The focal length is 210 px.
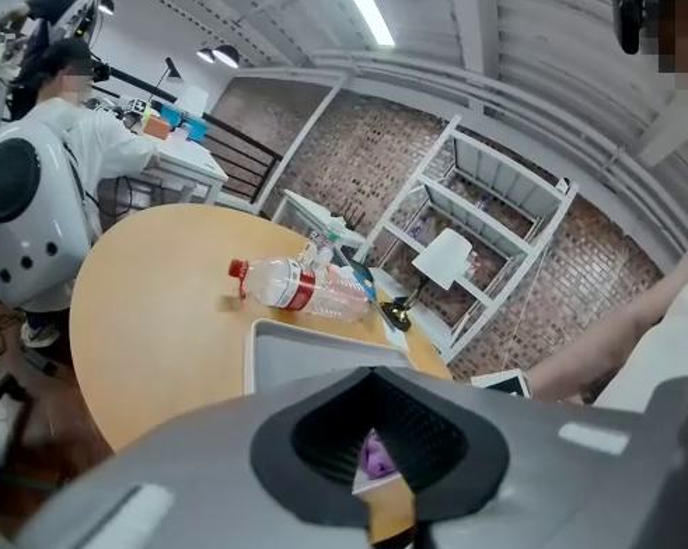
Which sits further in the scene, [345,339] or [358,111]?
[358,111]

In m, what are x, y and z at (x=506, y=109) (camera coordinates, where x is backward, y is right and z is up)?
(-1.261, 1.430, 1.491)

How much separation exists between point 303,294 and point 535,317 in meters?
1.975

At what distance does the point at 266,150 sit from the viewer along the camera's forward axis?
8.948ft

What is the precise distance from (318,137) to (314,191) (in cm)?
84.0

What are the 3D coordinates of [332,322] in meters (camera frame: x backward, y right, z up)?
(-0.519, -0.028, -0.120)

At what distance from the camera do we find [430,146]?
189.5 cm

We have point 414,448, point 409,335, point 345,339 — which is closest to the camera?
point 414,448

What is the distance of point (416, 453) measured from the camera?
71mm

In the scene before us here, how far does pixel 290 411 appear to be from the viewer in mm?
68

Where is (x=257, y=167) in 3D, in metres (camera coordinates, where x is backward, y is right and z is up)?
(-2.995, -1.383, 1.653)

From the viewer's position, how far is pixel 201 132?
130.6 centimetres

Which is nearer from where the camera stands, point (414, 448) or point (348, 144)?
point (414, 448)

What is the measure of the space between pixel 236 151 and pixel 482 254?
3.499 m

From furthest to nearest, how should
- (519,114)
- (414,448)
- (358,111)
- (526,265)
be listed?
(358,111) > (519,114) > (526,265) > (414,448)

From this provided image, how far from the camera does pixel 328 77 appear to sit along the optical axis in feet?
8.633

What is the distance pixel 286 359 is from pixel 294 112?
12.951 ft

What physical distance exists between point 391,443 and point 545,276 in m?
2.074

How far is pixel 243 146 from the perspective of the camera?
9.942ft

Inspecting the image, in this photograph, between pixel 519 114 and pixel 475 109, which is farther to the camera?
pixel 475 109

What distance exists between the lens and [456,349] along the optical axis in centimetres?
122.7

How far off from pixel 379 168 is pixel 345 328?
2184mm

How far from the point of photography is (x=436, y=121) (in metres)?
1.854
